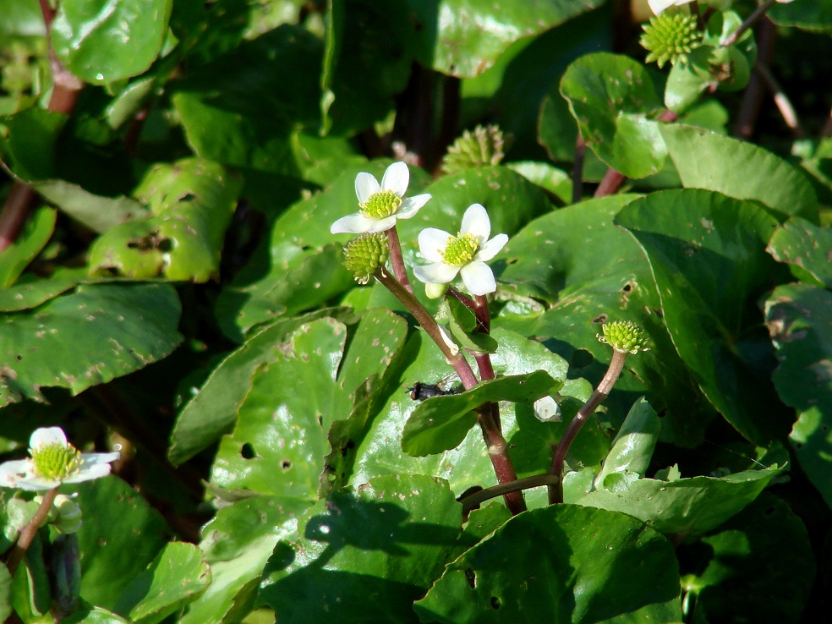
Measure how far the white flower @ 380,202 and the black fly @ 430,390 are from each other. Tell me briefly. Answer: roughly 3.9 centimetres
nearer the camera? the spot at 183,495 or the black fly
Answer in a sentence. Answer: That would be the black fly.
does the camera sit more than 10 centimetres from the white flower @ 380,202
Answer yes or no. Answer: yes
the depth at the green leaf @ 561,573? Tell me briefly. Answer: Approximately 19.8 centimetres.
What's the 3D distance the green leaf @ 561,573 to the spot at 219,139? Answer in a sentence. Answer: I'd say 15.6 centimetres.
Is the spot at 13,369 more remote from the camera than the spot at 90,153? Answer yes or no. Answer: no
Guess how far the spot at 219,139 is from the lens. Answer in a sentence. Answer: The spot at 219,139 sits about 30.8 centimetres away.
